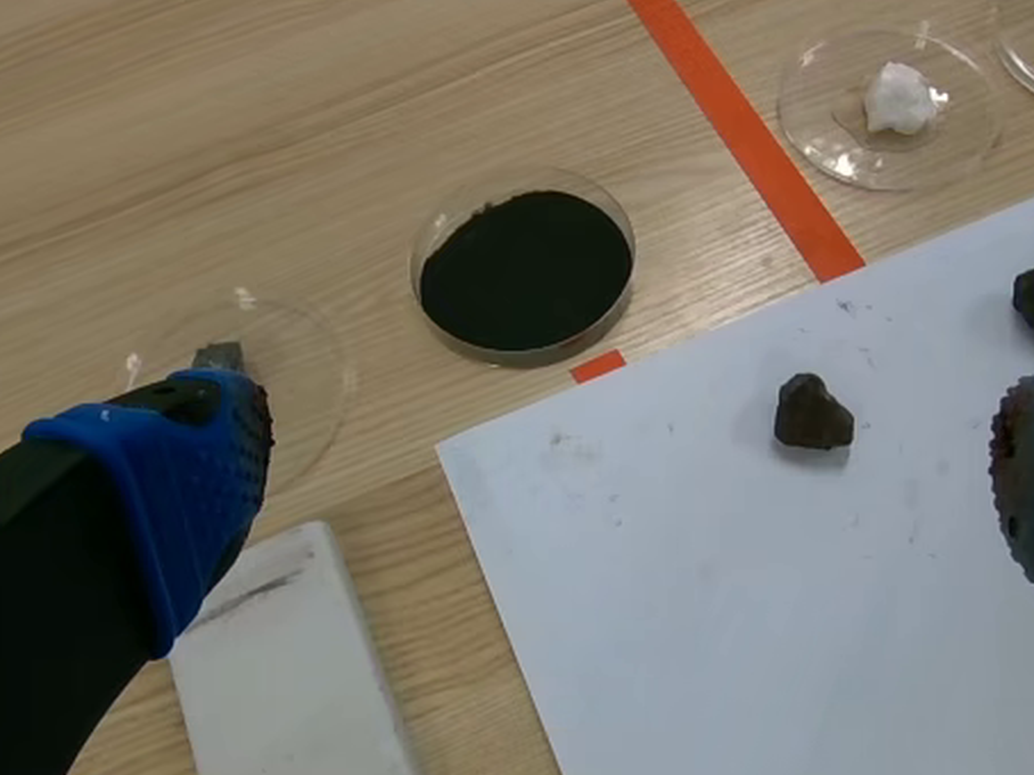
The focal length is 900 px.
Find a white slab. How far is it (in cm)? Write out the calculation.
Position in the image: (288, 712)
Endpoints: (189, 741), (382, 672)
Apparent span = √((382 − 189)² + (741 − 672)²) = 205 px
Real span ≈ 6.3 cm
Distance from the camera = focal length × real span / apparent span = 900 × 6.3 / 205 = 27.7 cm
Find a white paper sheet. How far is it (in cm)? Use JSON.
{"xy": [846, 634], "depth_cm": 28.4}
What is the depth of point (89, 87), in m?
0.435
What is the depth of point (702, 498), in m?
0.310
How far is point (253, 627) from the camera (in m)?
0.290
